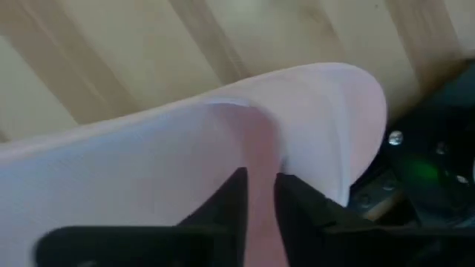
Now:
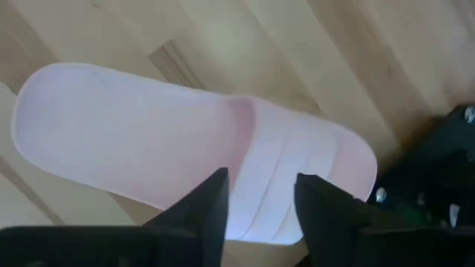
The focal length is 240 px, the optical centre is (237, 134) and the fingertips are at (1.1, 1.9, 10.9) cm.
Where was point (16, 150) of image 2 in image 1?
out of view
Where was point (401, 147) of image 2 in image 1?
[421, 91]
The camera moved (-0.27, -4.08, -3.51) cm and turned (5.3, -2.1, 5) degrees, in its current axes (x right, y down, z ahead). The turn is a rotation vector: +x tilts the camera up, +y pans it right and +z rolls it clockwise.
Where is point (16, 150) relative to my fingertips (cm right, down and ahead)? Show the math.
Match in image 1: out of view, so can't triangulate
Estimated depth ≈ 17.4 cm
Right of the camera ≈ -16.2 cm
Down from the camera ≈ 1.2 cm
Offset = (right, down, depth) - fingertips = (-16.2, 1.2, 17.4) - (1.1, 1.9, 10.9) = (-17.3, -0.7, 6.5) cm
Between the fingers? no
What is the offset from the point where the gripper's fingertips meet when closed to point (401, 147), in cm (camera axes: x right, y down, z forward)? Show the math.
Match in image 1: (421, 91)
Lens distortion: small
With the camera's turn undone = (421, 91) rotated by (-5.3, 2.1, -5) degrees = (429, 96)
Parallax in y = 96 - 147 = -51 px
Pixels from centre = 96 - 134 = -38 px
Depth = (focal length · move down - pixels from centre · move ahead) / parallax = (240 · (-4.08) - (-38) · (-3.51)) / (-51) = (-979.2 - 133.38) / (-51) = -1112.58 / (-51) = 21.8 cm
Right of the camera ≈ 15.1 cm
Down from the camera ≈ 1.2 cm
Offset = (right, down, depth) - fingertips = (15.1, 1.2, 21.8) - (1.1, 1.9, 10.9) = (14.0, -0.7, 10.9) cm
Between the fingers? no
